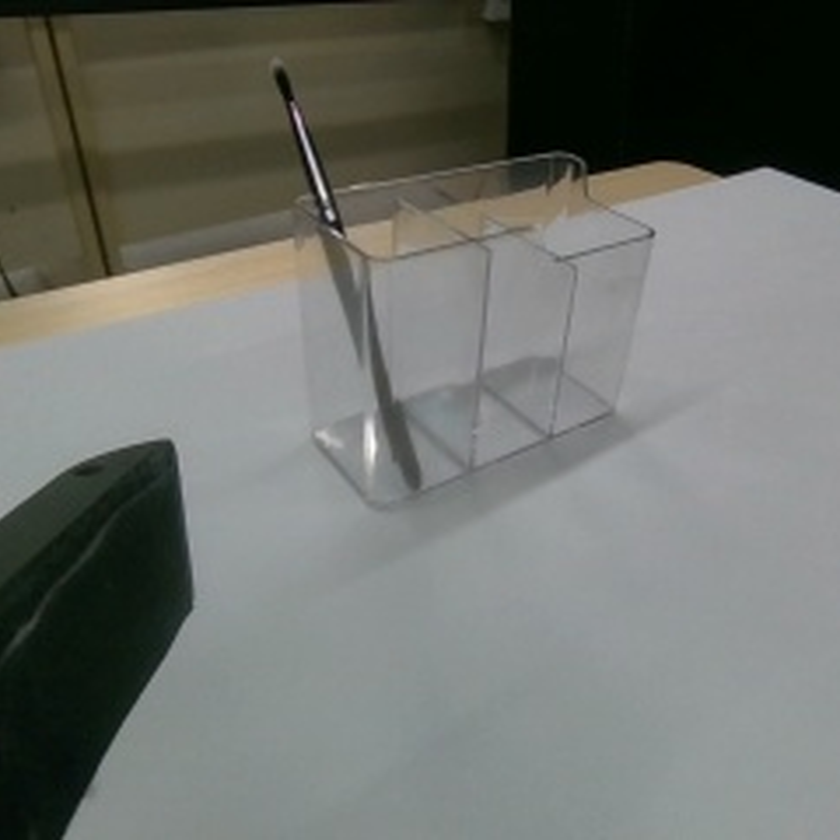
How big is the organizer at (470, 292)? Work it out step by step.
Actual span ≈ 13.4 cm
Edges: (305, 357), (640, 298)
Span in the image = sqrt((640 - 305)^2 + (357 - 298)^2) = 340 px
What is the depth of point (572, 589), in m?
0.257
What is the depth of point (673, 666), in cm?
23.4
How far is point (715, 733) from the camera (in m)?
0.216
